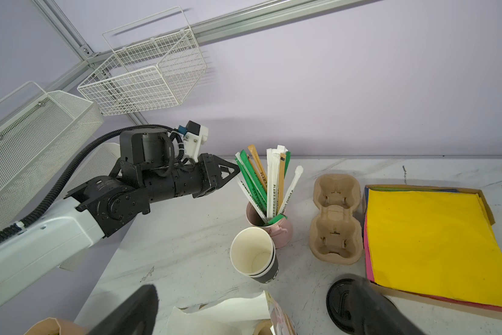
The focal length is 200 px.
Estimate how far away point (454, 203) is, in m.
0.410
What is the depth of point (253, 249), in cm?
47.0
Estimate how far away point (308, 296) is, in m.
0.436
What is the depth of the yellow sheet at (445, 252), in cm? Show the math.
True span ≈ 19.8 cm
Edges: (443, 296), (449, 192)
Span in the image = √((449 − 443)² + (296 − 192)²) = 104 px
Depth = focal length × true span / span in the image = 200 × 19.8 / 104 = 38.1 cm
